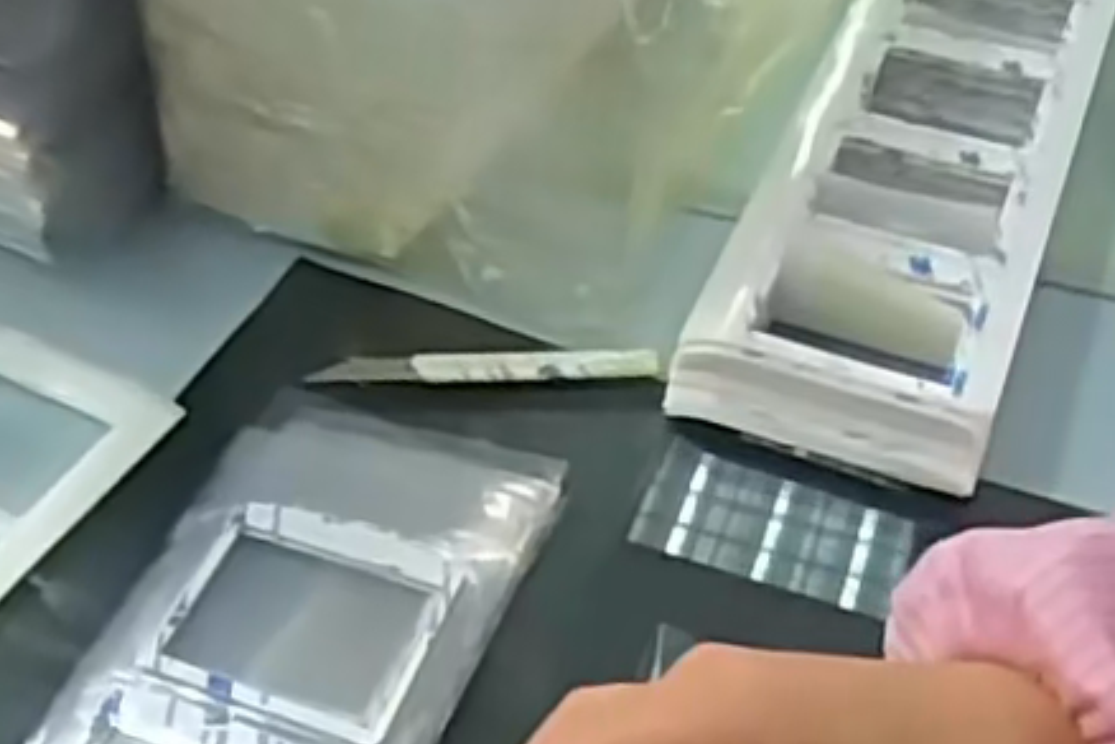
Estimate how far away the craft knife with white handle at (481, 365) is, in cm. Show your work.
Opposite edges: (311, 374), (660, 363)
True size ≈ 10.9 cm
Apparent size = √((660 − 311)² + (374 − 363)²) = 349 px
Focal length ≈ 1450 px
Depth = focal length × true size ÷ apparent size = 1450 × 10.9 ÷ 349 = 45.3 cm
